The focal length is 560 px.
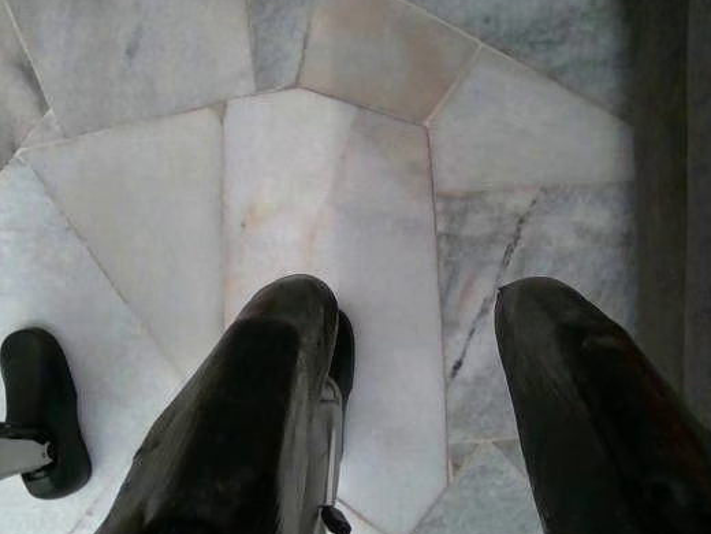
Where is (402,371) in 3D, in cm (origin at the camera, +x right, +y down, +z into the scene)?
(5.5, 12.2, 64.4)

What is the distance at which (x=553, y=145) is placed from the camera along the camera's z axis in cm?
63.0

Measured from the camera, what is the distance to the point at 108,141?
65.2 centimetres

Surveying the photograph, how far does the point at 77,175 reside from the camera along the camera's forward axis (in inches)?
25.79

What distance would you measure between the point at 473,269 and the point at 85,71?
1.674 ft

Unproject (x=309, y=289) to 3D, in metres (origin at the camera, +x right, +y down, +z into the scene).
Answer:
(-0.008, 0.004, 0.093)

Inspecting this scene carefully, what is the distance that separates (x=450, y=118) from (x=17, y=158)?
0.51 metres

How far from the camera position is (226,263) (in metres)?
0.65

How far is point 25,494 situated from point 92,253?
29.7 cm

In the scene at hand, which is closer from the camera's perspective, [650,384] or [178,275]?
[650,384]

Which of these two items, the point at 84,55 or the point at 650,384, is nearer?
the point at 650,384

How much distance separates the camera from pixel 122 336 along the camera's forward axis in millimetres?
659

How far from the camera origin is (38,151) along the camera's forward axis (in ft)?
2.15

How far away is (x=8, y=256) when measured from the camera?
2.169ft

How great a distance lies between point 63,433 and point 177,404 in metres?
0.67

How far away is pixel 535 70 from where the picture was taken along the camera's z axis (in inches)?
24.78

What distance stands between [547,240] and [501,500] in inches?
12.14

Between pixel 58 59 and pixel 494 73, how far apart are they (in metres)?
0.51

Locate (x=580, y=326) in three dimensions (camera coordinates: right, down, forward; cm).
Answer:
(3.1, 0.8, 7.5)

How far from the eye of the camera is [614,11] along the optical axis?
0.62 meters
